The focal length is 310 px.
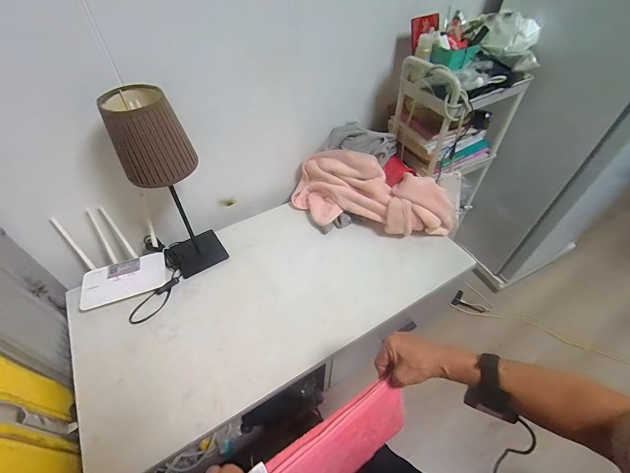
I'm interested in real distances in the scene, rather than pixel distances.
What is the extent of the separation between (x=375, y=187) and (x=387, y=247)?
18.5 centimetres

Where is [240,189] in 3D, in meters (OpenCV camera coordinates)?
(-0.249, -0.155, 1.039)

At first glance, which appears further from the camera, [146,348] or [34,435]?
[146,348]

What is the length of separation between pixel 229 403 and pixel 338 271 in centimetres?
41.5

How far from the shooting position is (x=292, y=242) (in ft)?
3.098

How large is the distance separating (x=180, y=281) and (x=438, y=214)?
0.750 metres

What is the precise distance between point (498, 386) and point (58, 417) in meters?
0.800

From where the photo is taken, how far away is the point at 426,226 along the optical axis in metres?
0.924

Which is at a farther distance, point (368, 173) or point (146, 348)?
point (368, 173)

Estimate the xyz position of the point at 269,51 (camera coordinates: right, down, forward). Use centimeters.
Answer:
(-12.9, -52.5, 89.0)

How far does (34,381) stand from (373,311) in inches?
29.19

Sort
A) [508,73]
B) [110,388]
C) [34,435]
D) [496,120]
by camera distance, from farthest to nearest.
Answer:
[496,120] > [508,73] > [110,388] > [34,435]

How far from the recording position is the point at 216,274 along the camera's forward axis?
2.844 ft

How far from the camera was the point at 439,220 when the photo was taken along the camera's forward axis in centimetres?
91.5

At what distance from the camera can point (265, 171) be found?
40.48 inches

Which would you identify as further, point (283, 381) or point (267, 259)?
point (267, 259)

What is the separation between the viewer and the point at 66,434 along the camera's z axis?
0.609 meters

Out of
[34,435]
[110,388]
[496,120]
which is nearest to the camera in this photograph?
[34,435]

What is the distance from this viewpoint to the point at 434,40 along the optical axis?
31.59 inches

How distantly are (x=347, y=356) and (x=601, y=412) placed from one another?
2.326 feet

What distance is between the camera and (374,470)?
58.7cm

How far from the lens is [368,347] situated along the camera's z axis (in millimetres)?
975

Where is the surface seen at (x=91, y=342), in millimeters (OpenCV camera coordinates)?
(-511, 242, 715)
